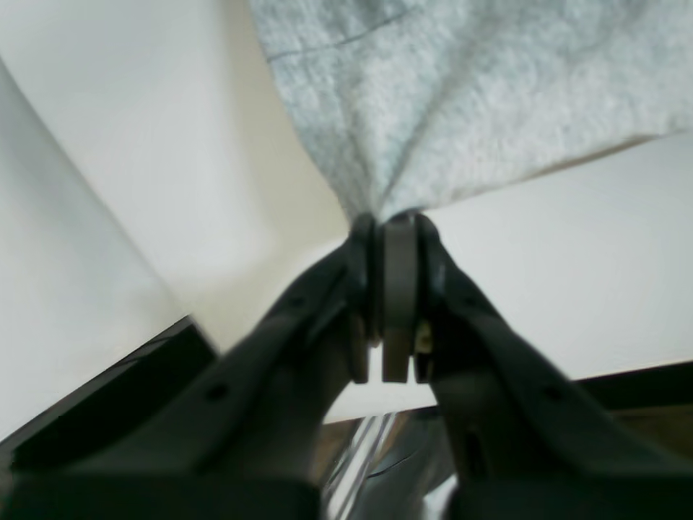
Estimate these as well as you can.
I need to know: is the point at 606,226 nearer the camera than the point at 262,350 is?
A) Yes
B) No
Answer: B
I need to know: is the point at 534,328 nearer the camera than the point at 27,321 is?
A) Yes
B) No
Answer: A
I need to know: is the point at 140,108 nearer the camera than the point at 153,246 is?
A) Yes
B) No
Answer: A
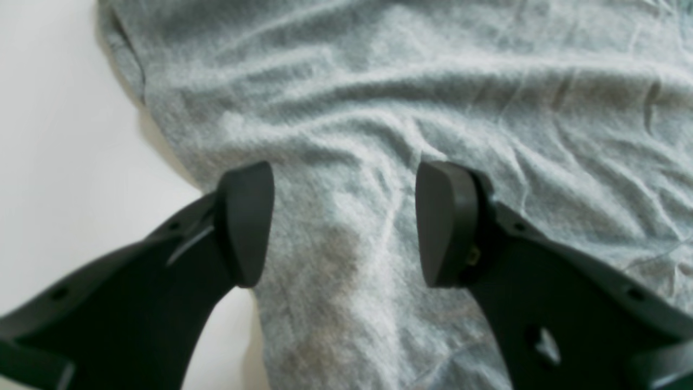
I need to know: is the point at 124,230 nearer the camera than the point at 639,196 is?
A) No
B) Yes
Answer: A
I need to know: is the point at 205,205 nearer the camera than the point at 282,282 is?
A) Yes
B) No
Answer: A
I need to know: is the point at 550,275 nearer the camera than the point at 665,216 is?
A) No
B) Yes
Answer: B
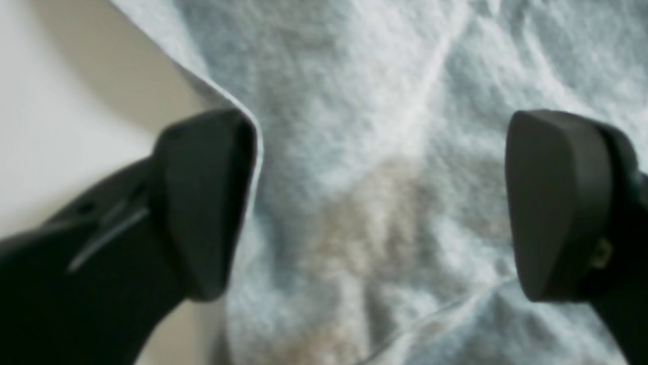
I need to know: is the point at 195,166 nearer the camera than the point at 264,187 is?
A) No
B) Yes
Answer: B
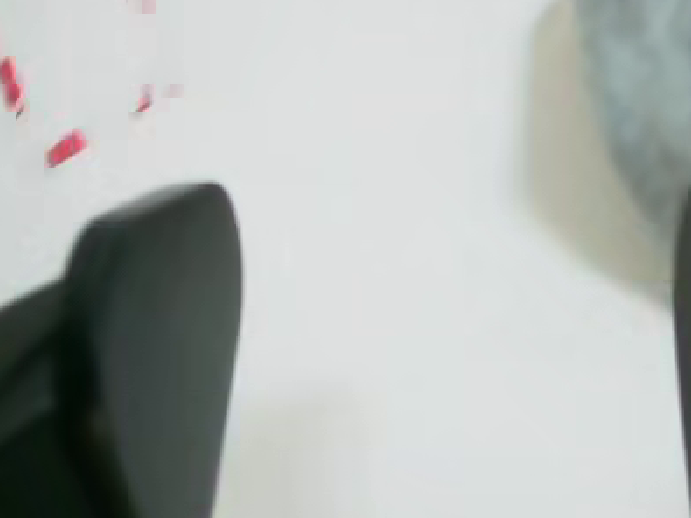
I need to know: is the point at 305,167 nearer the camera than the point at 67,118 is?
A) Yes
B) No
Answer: A
